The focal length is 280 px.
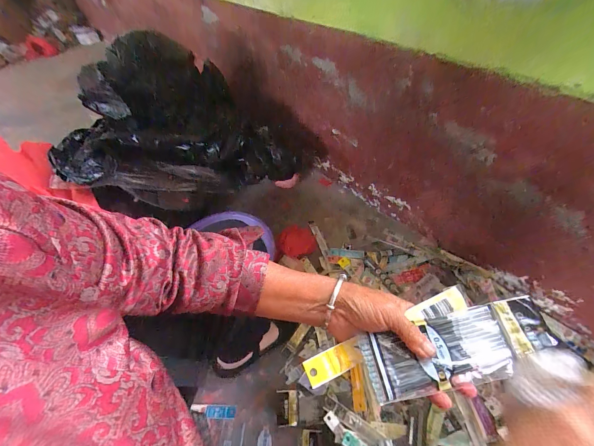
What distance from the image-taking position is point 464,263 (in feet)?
2.552

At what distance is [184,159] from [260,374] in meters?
0.590

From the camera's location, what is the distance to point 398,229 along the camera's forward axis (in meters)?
0.910

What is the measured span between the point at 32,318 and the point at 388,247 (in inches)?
31.89

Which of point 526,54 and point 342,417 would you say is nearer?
point 342,417

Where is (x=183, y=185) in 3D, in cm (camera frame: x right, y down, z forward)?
(-31.9, -10.4, 77.2)

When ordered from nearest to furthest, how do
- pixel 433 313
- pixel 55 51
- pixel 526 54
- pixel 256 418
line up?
pixel 433 313
pixel 256 418
pixel 526 54
pixel 55 51

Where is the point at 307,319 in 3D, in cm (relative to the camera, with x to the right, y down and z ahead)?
(1.1, 10.4, 29.8)

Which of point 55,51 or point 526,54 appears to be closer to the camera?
point 526,54

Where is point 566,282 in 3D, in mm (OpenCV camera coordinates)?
(620, 138, 635)

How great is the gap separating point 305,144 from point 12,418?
0.986m

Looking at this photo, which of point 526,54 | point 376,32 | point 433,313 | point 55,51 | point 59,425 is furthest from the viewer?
point 55,51

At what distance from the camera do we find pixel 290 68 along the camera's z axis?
2.727 feet

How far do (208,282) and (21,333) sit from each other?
0.486 ft

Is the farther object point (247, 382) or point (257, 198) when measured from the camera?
point (257, 198)

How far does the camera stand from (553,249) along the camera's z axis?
24.83 inches

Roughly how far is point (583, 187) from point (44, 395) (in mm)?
825

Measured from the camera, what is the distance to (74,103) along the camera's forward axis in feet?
6.813

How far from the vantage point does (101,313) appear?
18.2 cm

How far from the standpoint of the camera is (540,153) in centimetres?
56.4

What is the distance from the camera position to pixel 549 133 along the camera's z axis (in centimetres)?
52.7

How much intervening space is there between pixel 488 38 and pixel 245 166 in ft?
2.918

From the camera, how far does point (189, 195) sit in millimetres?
777
